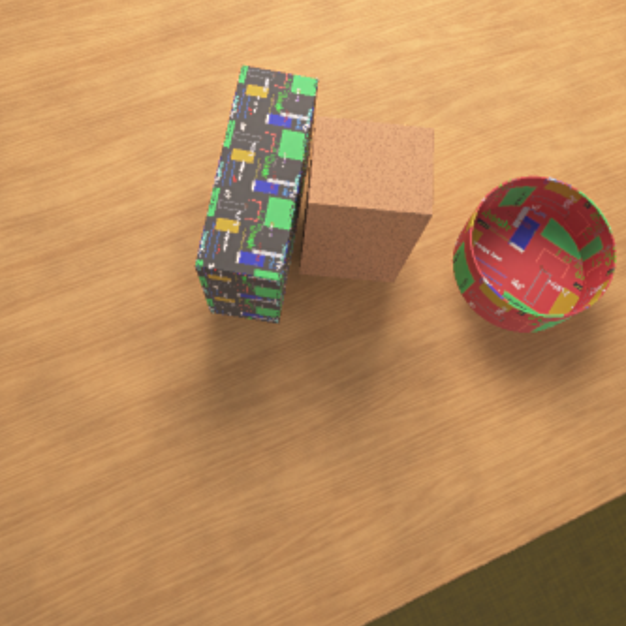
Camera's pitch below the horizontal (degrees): 75
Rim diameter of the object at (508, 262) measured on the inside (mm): 151
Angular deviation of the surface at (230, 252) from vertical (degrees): 90
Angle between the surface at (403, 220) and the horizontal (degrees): 88
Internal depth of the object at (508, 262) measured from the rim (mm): 69
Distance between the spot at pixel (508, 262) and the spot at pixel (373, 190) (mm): 256
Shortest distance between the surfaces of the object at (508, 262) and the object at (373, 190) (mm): 64
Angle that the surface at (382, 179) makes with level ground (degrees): 0
